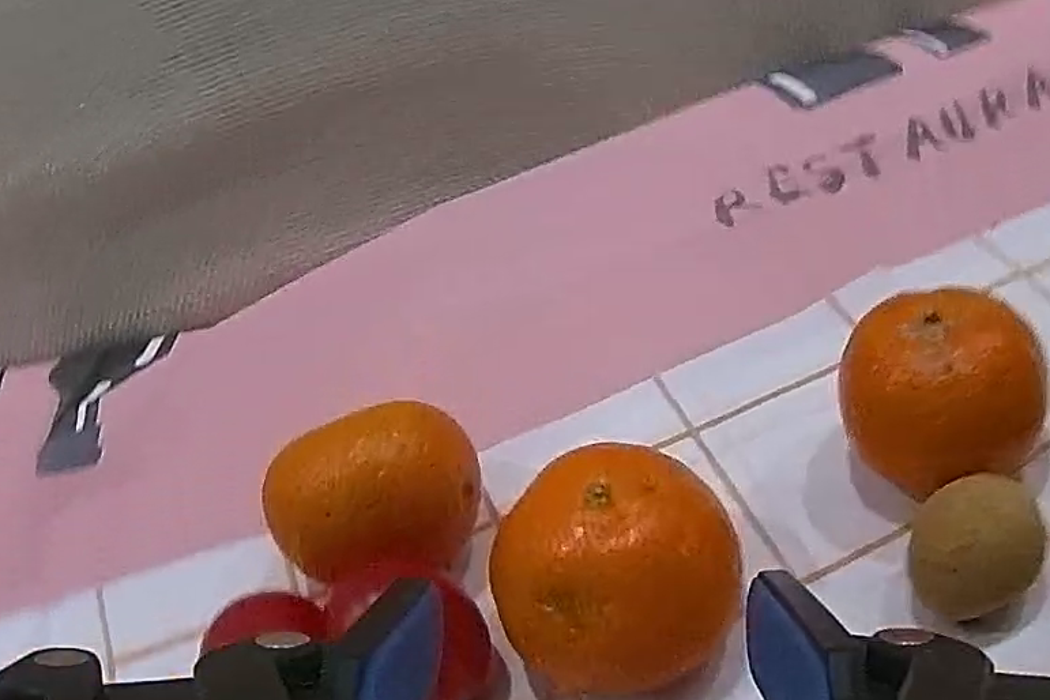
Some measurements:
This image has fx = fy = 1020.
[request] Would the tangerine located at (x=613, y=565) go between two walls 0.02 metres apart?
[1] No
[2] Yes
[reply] 1
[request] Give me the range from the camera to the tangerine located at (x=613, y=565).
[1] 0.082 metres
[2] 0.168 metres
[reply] 2
